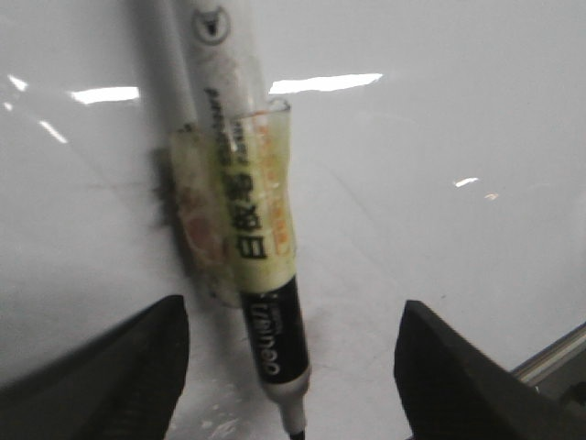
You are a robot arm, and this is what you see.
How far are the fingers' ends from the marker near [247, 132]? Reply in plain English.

The gap between the jaw tips and the marker near [247, 132] is about 5.4 cm.

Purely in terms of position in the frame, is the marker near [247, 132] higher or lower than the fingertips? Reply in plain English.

The marker near [247, 132] is higher in the frame.

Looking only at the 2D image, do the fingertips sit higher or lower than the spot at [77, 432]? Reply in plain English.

The fingertips are higher in the 2D image.

